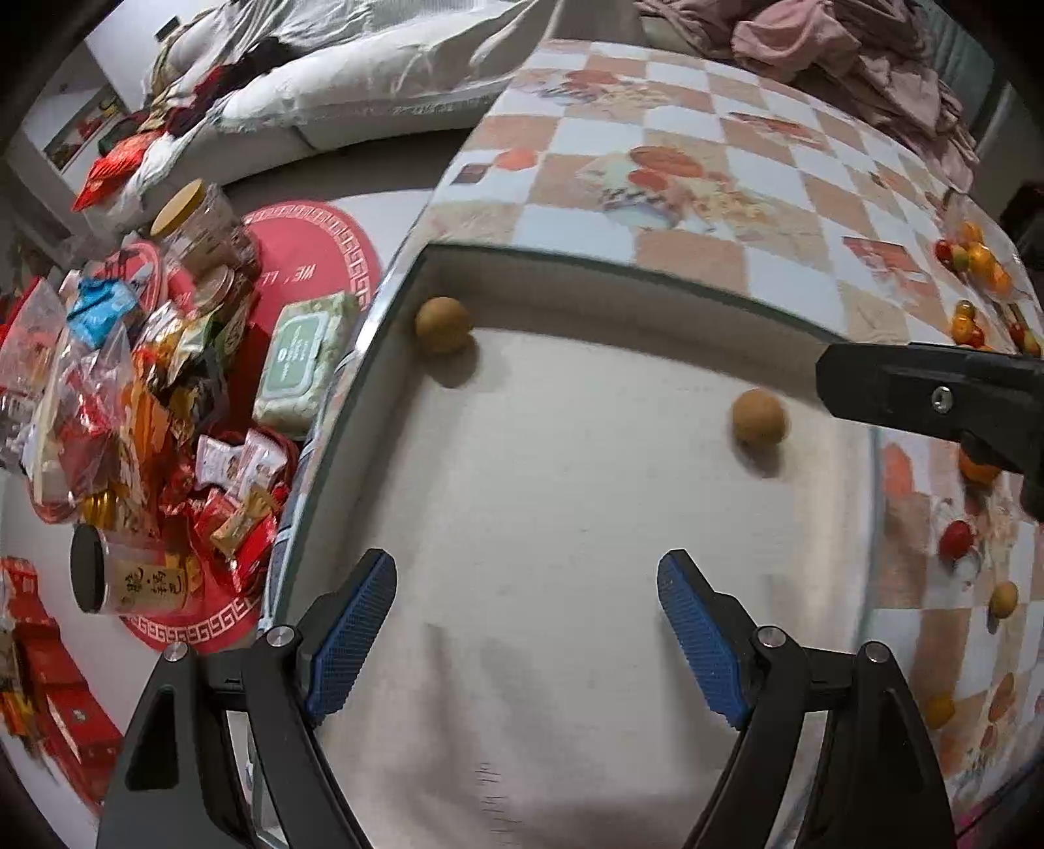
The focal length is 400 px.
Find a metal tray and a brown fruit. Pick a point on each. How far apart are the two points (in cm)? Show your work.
Metal tray: at (577, 479), depth ≈ 15.5 cm
Brown fruit: at (442, 326), depth ≈ 16.1 cm
Gap across the image ≈ 8.3 cm
Depth gap = 16.1 - 15.5 = 0.6 cm
Total distance = √(gap across the image² + depth gap²) = √(8.3² + 0.6²) = 8.3 cm
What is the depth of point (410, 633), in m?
0.14
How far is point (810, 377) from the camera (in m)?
0.16
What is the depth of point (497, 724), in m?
0.13
